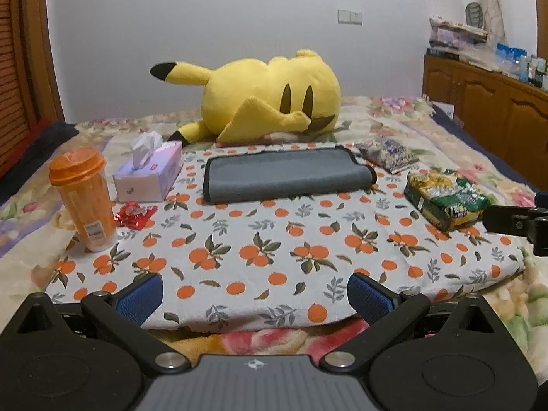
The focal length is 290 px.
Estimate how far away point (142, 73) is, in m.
1.560
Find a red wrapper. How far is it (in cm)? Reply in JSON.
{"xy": [135, 214], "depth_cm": 41.9}
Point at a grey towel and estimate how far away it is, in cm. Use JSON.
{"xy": [287, 175], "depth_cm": 49.6}
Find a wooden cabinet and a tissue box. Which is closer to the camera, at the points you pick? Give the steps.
Wooden cabinet: at (494, 103), depth ≈ 103.9 cm
Tissue box: at (150, 173), depth ≈ 44.8 cm
Comparison: 44.8 < 103.9
Answer: tissue box
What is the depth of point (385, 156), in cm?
55.0
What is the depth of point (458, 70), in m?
1.265
